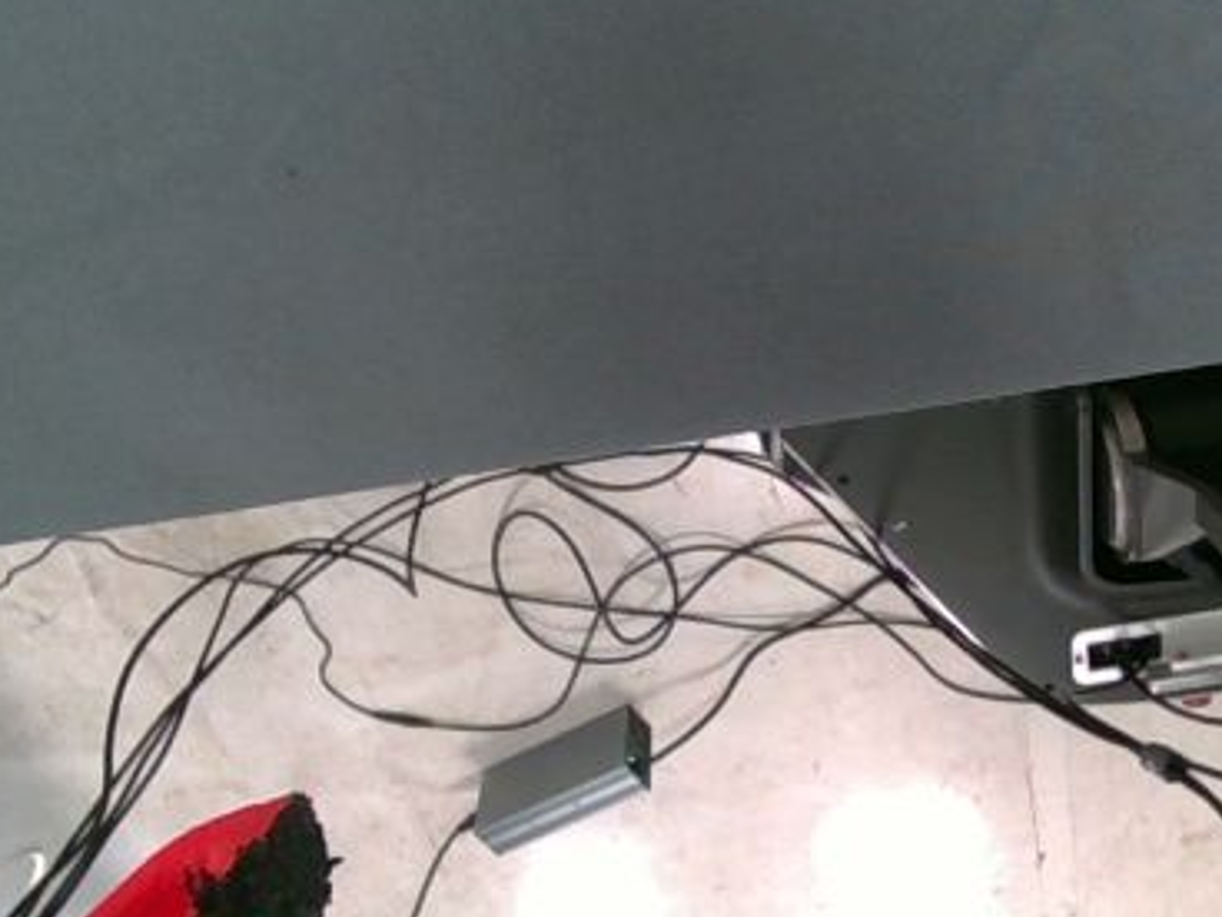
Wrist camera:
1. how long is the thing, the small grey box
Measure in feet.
about 0.7 feet
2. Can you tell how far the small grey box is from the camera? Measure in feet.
about 4.6 feet
